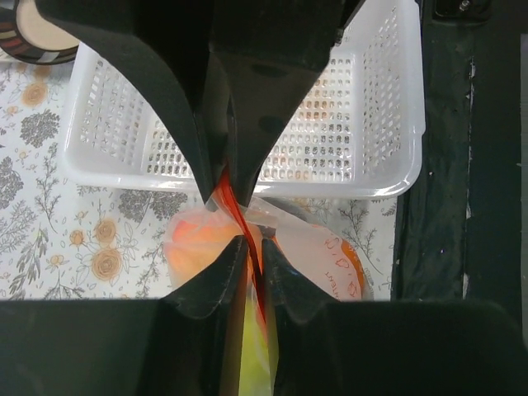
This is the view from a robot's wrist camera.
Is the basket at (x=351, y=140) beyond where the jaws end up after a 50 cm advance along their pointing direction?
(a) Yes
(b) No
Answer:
b
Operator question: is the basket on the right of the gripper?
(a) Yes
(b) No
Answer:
a
